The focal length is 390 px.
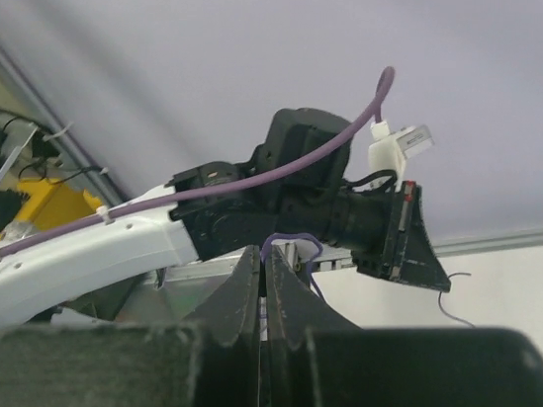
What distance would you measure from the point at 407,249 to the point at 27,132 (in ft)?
1.94

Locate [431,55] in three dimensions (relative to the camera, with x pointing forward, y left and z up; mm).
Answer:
(493, -204, 189)

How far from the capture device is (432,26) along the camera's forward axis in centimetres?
46.8

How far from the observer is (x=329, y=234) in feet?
1.18

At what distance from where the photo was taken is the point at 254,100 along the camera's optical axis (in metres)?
0.57

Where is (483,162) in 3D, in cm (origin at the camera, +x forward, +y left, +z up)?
(59.3, -32.5, 6.3)

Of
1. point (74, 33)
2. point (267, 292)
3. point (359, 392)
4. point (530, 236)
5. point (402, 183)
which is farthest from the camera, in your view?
point (530, 236)

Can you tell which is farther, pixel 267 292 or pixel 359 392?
pixel 267 292

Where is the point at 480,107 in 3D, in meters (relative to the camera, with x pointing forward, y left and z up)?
(0.532, -0.287, 0.133)

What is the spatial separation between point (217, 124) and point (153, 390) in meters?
0.59

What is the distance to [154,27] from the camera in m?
0.51

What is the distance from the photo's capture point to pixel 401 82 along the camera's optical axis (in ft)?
1.71

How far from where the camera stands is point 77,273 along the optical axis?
31.3cm

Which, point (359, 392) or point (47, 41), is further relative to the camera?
point (47, 41)

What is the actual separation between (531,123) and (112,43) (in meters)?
0.60

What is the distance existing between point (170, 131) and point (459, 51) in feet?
1.41

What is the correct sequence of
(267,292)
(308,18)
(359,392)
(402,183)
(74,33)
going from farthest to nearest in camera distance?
(74,33)
(308,18)
(402,183)
(267,292)
(359,392)

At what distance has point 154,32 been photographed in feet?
1.69

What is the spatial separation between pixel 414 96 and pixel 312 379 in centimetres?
56.1

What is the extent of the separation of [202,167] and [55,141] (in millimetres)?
417

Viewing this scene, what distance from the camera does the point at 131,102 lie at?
1.947 ft

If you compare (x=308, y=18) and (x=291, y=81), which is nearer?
(x=308, y=18)

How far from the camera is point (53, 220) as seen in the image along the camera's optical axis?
2215mm
